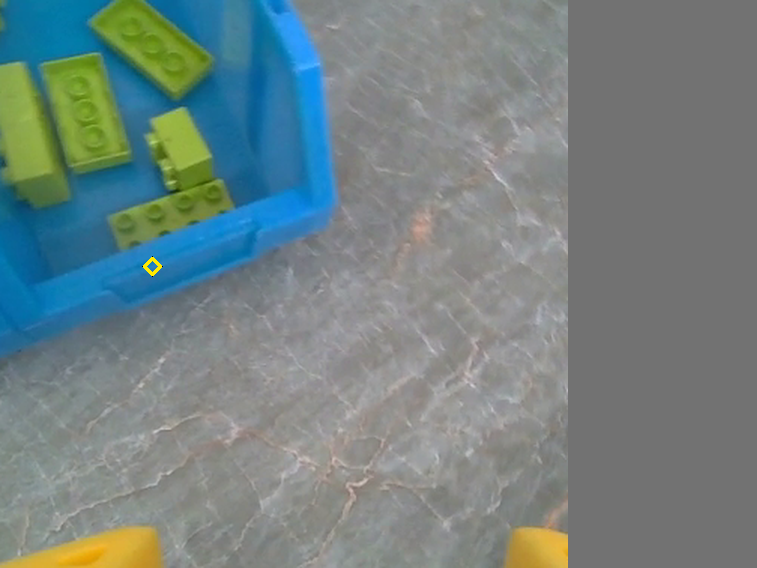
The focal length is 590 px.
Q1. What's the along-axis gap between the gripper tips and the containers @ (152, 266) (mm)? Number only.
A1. 179

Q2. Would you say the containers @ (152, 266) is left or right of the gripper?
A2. left

